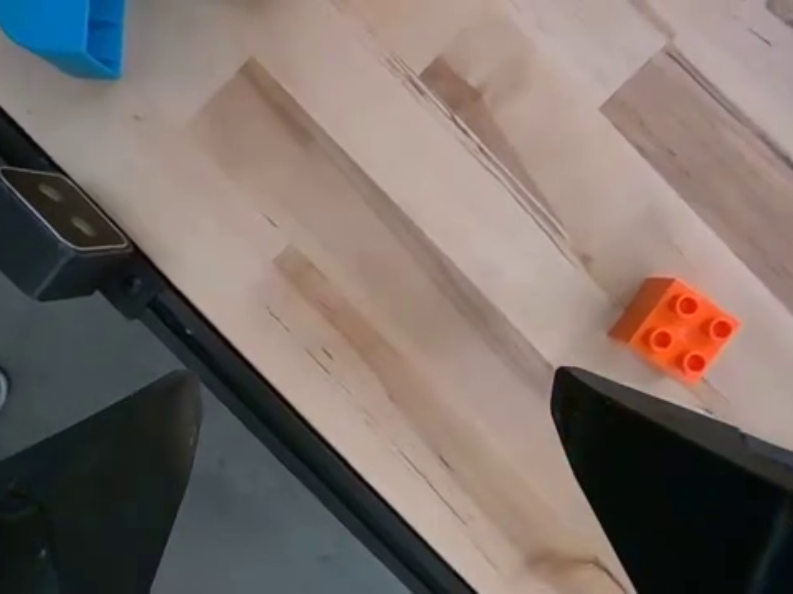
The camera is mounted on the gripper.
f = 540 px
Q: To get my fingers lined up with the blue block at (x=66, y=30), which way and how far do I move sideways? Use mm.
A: left: 110
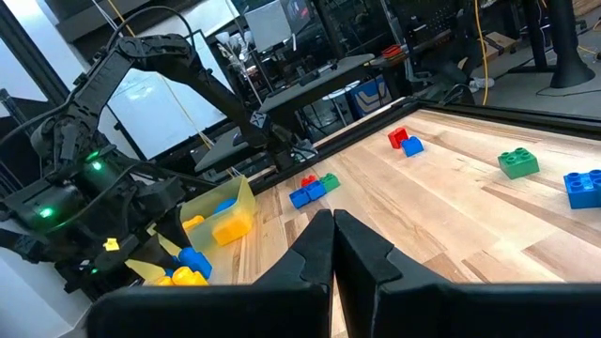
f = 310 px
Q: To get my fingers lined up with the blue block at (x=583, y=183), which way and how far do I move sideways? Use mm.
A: right: 253
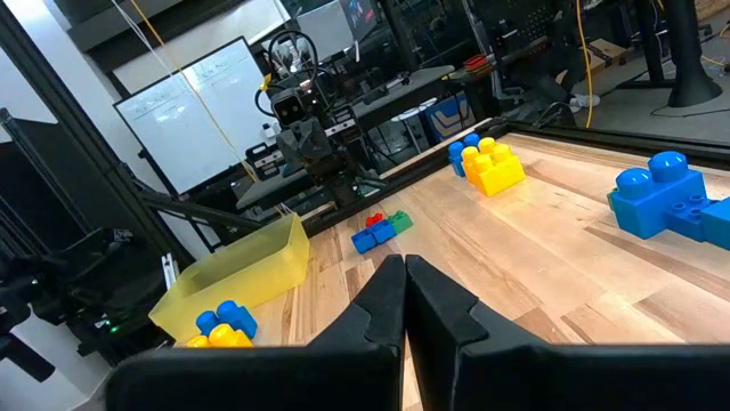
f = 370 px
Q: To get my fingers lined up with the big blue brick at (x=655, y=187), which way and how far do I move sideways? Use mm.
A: right: 234
